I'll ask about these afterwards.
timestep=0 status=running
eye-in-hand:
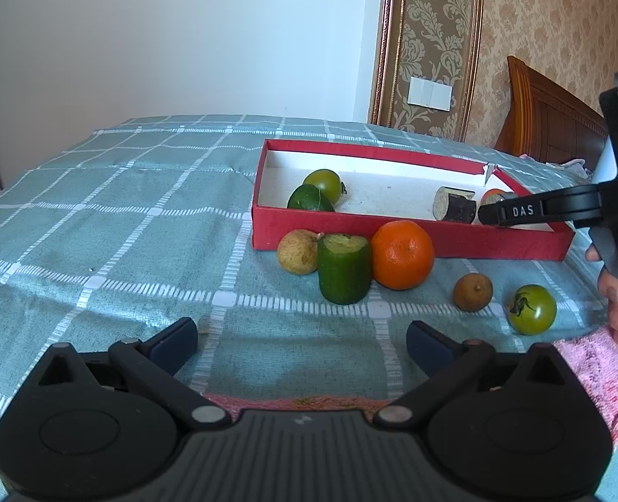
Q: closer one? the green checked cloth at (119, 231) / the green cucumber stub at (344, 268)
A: the green cucumber stub
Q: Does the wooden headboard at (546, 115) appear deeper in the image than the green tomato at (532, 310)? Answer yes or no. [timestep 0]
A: yes
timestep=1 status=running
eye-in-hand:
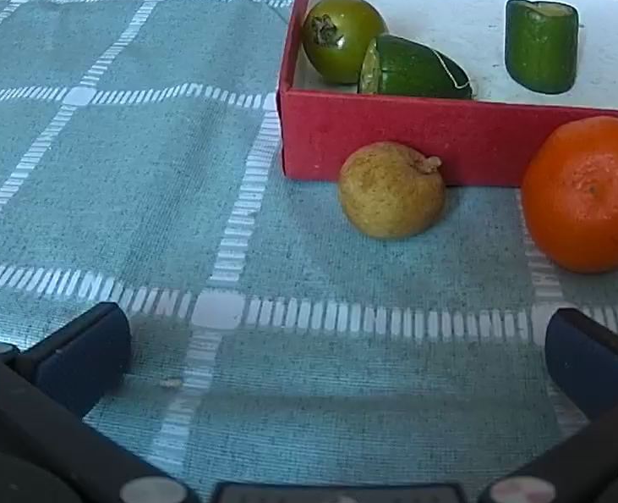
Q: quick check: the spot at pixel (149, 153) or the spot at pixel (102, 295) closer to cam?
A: the spot at pixel (102, 295)
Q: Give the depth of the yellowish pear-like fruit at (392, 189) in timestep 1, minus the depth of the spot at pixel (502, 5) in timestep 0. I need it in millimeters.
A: -614 mm
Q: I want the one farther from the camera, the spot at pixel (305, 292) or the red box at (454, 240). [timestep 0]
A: the red box at (454, 240)
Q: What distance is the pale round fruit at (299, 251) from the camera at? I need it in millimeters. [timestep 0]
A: about 192 mm
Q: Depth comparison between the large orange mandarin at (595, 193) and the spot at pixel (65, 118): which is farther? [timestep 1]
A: the spot at pixel (65, 118)
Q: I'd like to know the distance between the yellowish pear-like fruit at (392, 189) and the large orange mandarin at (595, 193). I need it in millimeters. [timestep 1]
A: about 55 mm
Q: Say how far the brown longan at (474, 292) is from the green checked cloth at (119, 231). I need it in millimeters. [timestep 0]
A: about 263 mm
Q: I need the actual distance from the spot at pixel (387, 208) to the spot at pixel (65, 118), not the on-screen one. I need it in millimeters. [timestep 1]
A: about 142 mm
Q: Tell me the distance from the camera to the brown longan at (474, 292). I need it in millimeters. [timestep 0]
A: about 176 mm
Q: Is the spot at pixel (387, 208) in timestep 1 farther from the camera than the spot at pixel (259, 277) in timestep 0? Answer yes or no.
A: no
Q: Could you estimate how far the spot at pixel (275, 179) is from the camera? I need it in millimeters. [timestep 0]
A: about 334 mm
